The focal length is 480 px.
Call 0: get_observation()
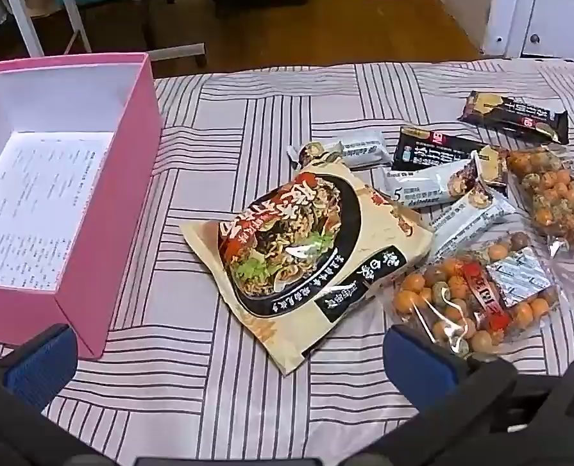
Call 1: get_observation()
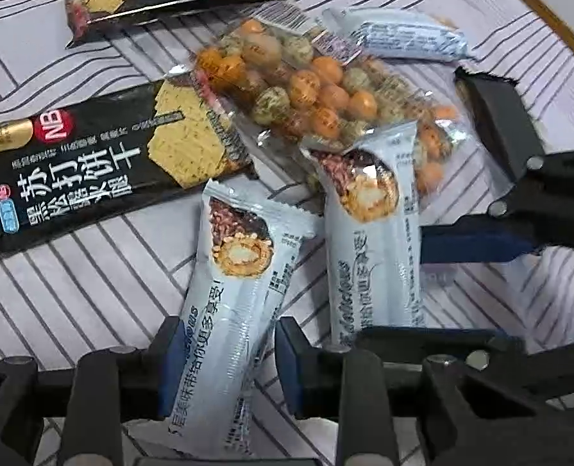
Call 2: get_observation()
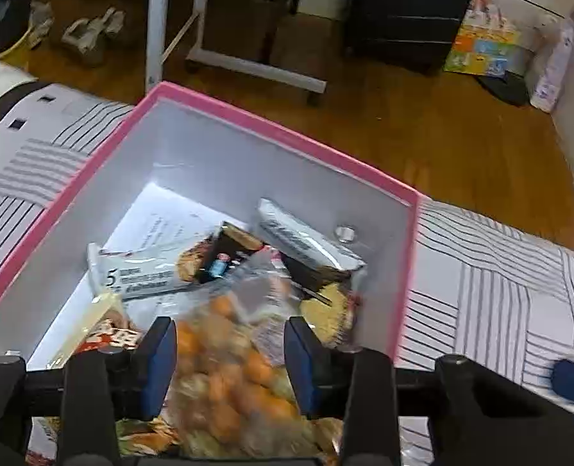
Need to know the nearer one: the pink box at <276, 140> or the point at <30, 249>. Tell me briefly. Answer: The point at <30, 249>, it seems.
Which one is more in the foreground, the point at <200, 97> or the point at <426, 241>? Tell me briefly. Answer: I'd say the point at <200, 97>.
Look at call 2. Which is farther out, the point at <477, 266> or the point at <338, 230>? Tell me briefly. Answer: The point at <477, 266> is further away.
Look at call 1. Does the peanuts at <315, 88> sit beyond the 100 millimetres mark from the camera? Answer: yes
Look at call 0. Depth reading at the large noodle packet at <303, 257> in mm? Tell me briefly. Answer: 370 millimetres.
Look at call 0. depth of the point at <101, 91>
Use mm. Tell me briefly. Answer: Estimated at 487 millimetres.
